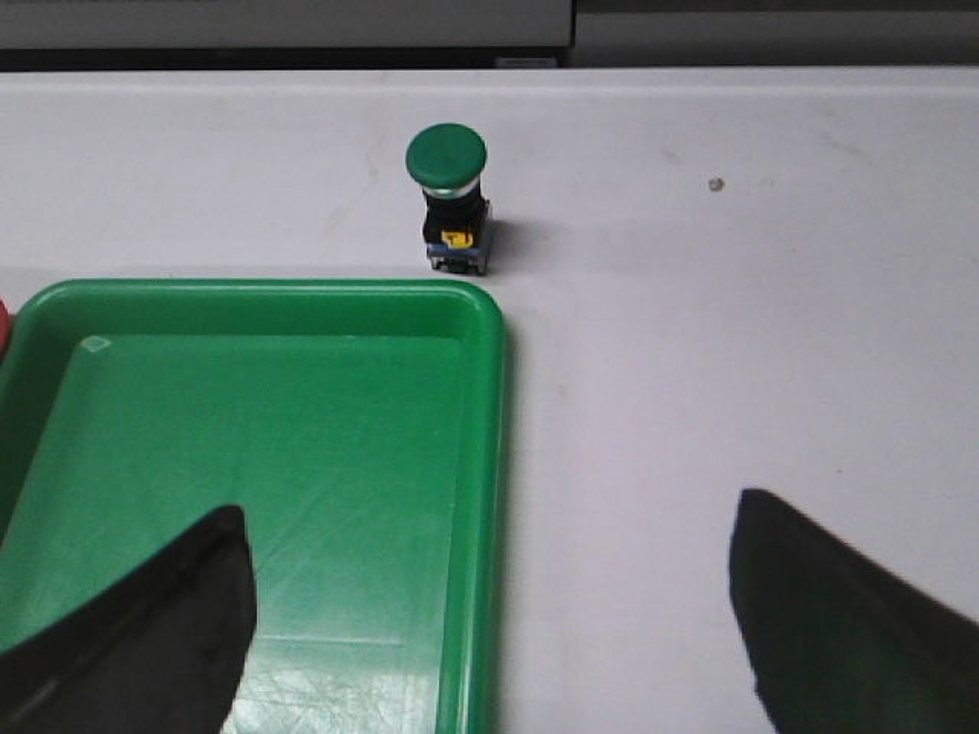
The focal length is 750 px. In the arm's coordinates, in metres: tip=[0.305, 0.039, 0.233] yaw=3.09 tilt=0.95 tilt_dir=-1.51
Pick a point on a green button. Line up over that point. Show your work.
Green button: pixel (447, 153)
Going straight down, the gripper lands at: (587, 726)
Gap right in the picture ≈ -0.038 m
Gap up in the picture ≈ 0.229 m
Picture right, in the arm's axes = (cos(yaw), sin(yaw)) = (cos(3.09), sin(3.09)) = (-0.999, 0.052)
Picture up, in the arm's axes = (-sin(yaw), cos(yaw)) = (-0.052, -0.999)
Move = gap right × picture right + gap up × picture up = -0.038 × (-0.999, 0.052) + 0.229 × (-0.052, -0.999) = (0.026, -0.231) m
Goal = tip + move = (0.305, 0.039) + (0.026, -0.231) = (0.331, -0.192) m
Distance to move = √(0.026² + (-0.231)²) = 0.232 m
Lined up to begin with (within 0.02 m)? 0.232 ≥ 0.02, so no
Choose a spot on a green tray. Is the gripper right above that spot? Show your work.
Green tray: pixel (328, 405)
Going straight down, the gripper lands at: (587, 726)
Gap right in the picture ≈ -0.114 m
Gap up in the picture ≈ 0.145 m
Picture right, in the arm's axes = (cos(yaw), sin(yaw)) = (cos(3.09), sin(3.09)) = (-0.999, 0.052)
Picture up, in the arm's axes = (-sin(yaw), cos(yaw)) = (-0.052, -0.999)
Move = gap right × picture right + gap up × picture up = -0.114 × (-0.999, 0.052) + 0.145 × (-0.052, -0.999) = (0.106, -0.151) m
Goal = tip + move = (0.305, 0.039) + (0.106, -0.151) = (0.411, -0.112) m
Distance to move = √(0.106² + (-0.151)²) = 0.184 m
Lined up (within 0.02 m)? 0.184 ≥ 0.02, so no
